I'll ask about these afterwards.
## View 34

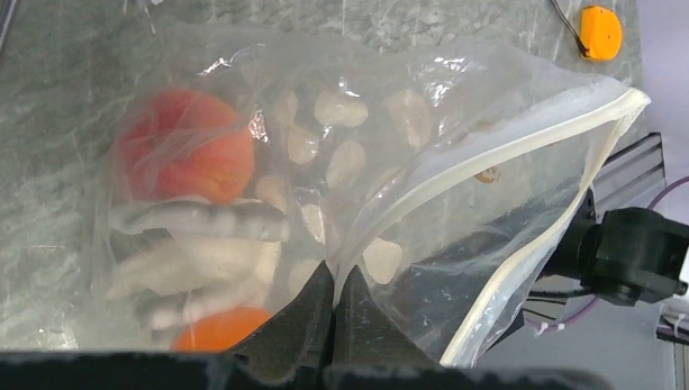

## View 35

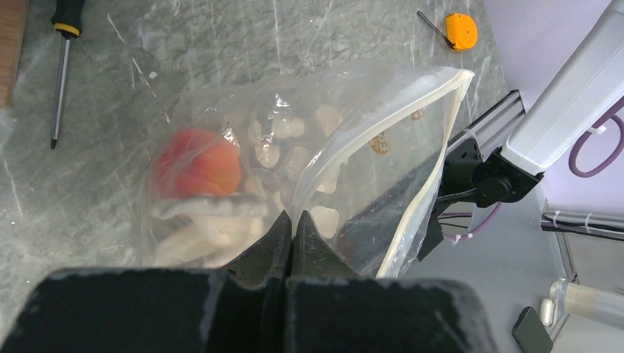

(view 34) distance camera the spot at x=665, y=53 62.5 centimetres
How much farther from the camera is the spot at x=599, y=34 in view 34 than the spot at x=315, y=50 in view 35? 15.1 centimetres
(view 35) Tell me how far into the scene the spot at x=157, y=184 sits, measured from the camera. 31.0 centimetres
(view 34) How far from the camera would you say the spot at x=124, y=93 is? 31.2 centimetres
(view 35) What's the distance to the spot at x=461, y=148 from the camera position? 53.8 centimetres
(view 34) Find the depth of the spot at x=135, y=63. 31.4 centimetres
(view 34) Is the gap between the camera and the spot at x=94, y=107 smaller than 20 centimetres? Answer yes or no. No
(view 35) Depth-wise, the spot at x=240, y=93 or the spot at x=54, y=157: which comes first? The spot at x=54, y=157
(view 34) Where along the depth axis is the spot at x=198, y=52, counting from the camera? 33.4 centimetres
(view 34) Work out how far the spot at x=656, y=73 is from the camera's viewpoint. 64.2 centimetres
